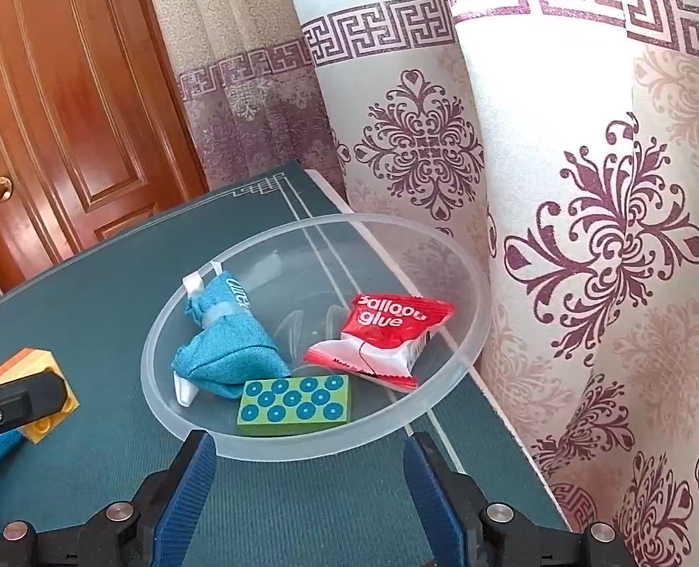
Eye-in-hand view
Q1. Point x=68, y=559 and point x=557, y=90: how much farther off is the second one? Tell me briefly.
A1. 56 millimetres behind.

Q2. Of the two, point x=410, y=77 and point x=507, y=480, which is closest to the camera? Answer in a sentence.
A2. Point x=507, y=480 is closer to the camera.

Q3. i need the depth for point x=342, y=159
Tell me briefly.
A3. Depth: 384 millimetres.

